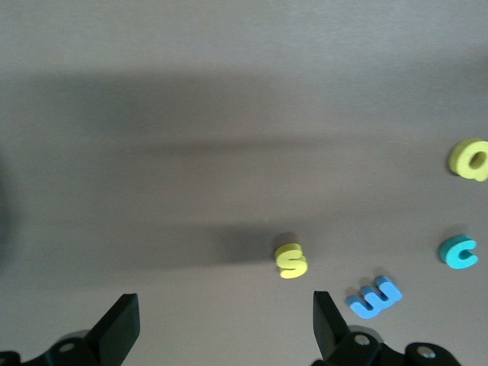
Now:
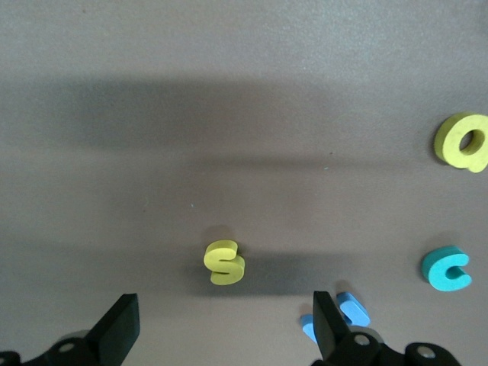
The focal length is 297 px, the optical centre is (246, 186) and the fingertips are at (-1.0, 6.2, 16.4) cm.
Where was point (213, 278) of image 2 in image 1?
[283, 273]
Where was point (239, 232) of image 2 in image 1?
[301, 236]
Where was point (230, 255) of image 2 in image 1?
[297, 255]
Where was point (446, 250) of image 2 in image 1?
[458, 238]
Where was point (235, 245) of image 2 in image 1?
[299, 246]
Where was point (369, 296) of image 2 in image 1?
[400, 278]
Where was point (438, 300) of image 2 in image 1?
[453, 276]
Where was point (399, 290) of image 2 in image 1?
[423, 271]
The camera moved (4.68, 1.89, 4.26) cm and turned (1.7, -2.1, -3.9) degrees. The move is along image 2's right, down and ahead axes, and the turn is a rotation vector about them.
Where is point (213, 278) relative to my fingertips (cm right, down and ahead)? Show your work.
In image 1: (283, 273)
Lens distortion: small
Corrected for the turn = (283, 273) rotated by (-1.7, 2.1, 3.9) degrees = (288, 286)
Disparity in x = 288 − 213 = 75 px
Pixels from centre = 288 − 246 = 42 px
Depth = (focal length × move right − pixels from centre × move ahead) / disparity = (297 × 4.68 − 42 × 4.26) / 75 = (1389.96 − 178.92) / 75 = 1211.04 / 75 = 16.1 cm
Right of the camera = (x − centre x) × depth / focal length = (213 − 246) × 16.1 / 297 = -1.8 cm
Down from the camera = (y − centre y) × depth / focal length = (278 − 186) × 16.1 / 297 = 5.0 cm
From the fingertips = (right, down, depth) − fingertips = (-1.8, 5.0, 16.1) − (-1.0, 6.2, 16.4) = (-0.8, -1.2, -0.3) cm
Would closing now pinch that exact spot? maybe
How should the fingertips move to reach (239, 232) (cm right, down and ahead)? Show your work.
In image 1: (301, 236)
Lens distortion: small
Corrected for the turn = (301, 236) rotated by (-1.7, 2.1, 3.9) degrees = (309, 250)
Disparity in x = 309 − 239 = 70 px
Pixels from centre = 309 − 246 = 63 px
Depth = (focal length × move right − pixels from centre × move ahead) / disparity = (297 × 4.68 − 63 × 4.26) / 70 = (1389.96 − 268.38) / 70 = 1121.58 / 70 = 16.0 cm
Right of the camera = (x − centre x) × depth / focal length = (239 − 246) × 16.0 / 297 = -0.4 cm
Down from the camera = (y − centre y) × depth / focal length = (232 − 186) × 16.0 / 297 = 2.5 cm
From the fingertips = (right, down, depth) − fingertips = (-0.4, 2.5, 16.0) − (-1.0, 6.2, 16.4) = (0.6, -3.7, -0.4) cm
Would closing now pinch that exact spot? no
